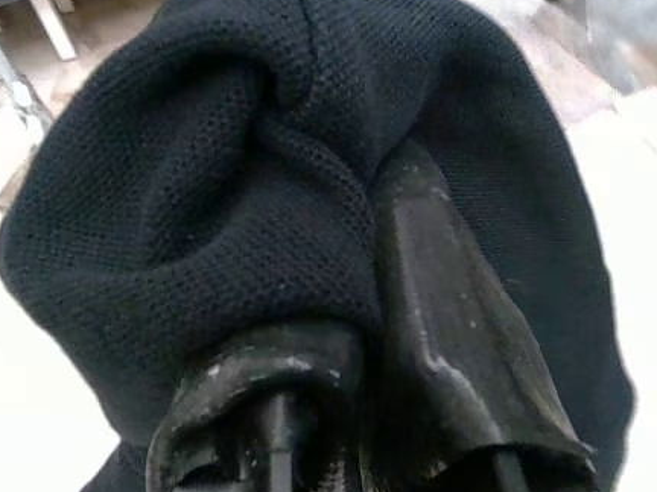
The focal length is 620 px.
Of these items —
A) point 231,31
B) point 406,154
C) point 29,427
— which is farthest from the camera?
point 29,427

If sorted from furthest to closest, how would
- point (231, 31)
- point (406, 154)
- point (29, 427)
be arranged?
1. point (29, 427)
2. point (406, 154)
3. point (231, 31)

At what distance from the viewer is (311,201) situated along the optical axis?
0.205ft

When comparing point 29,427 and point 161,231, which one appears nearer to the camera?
point 161,231

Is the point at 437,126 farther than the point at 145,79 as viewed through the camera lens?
Yes

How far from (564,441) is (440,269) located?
2.7 centimetres

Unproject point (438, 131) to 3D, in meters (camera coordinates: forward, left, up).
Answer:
(0.096, -0.017, 0.018)

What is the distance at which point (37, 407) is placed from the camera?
3.048ft

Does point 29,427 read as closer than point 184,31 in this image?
No

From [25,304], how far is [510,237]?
0.075 m

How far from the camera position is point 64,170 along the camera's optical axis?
0.213 ft

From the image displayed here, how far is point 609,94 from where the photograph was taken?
119.7 centimetres

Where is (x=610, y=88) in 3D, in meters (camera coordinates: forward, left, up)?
(1.205, -0.551, 0.308)

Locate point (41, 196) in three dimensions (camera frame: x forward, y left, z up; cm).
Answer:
(6.6, 3.1, 0.5)

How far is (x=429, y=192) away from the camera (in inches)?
2.86

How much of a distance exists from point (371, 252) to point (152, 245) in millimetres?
23

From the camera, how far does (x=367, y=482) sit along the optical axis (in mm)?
67

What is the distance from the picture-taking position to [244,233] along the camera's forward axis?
6.0 centimetres

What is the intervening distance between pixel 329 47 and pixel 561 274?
0.218 feet

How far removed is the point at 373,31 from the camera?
0.245ft

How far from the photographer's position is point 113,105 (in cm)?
6.3

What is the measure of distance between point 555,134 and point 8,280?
0.278ft

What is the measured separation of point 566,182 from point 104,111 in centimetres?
7.6
